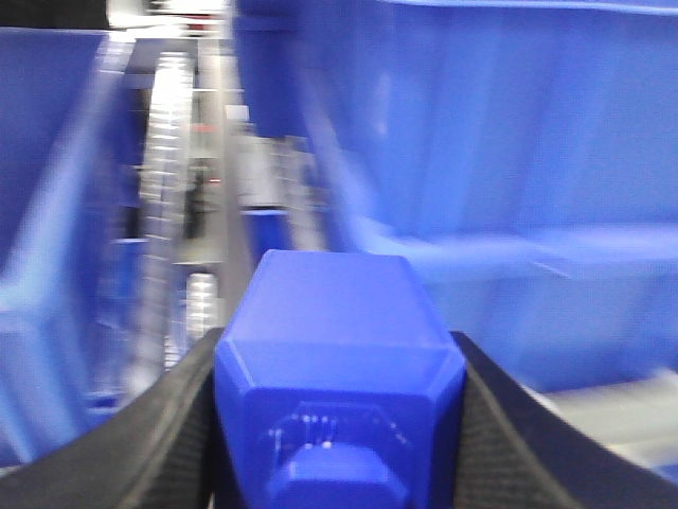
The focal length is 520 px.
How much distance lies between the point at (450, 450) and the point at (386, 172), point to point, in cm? 24.4 cm
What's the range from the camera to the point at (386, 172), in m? The depth is 0.324 m.
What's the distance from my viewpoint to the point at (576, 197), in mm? About 348 mm from the camera.
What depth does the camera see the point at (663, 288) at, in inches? 15.5 in or so.
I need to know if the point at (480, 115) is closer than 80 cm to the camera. yep
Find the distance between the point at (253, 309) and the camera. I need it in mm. Roughly 108 mm from the viewpoint.
